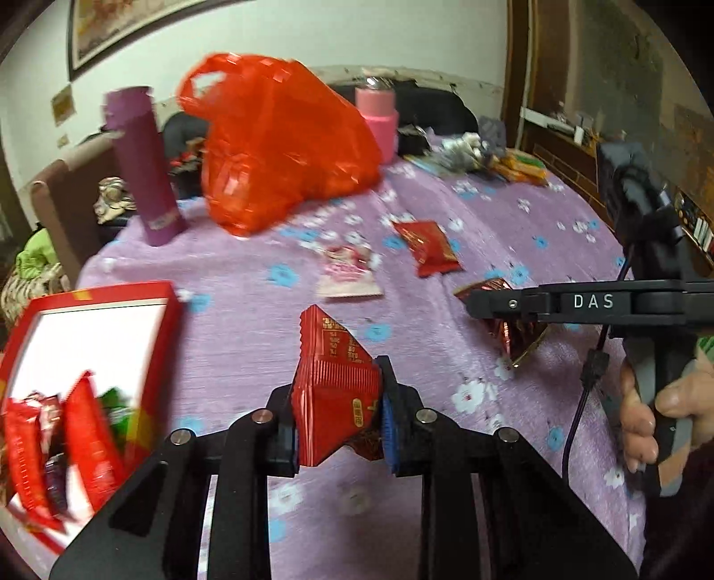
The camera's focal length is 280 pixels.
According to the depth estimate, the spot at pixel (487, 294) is 16.0 cm from the camera.
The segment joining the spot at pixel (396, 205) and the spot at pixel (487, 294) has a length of 21.5 cm.
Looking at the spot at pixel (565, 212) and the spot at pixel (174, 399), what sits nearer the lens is the spot at pixel (174, 399).
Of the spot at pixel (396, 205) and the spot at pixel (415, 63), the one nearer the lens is the spot at pixel (396, 205).
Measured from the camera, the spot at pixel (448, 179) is 43.0 cm away.
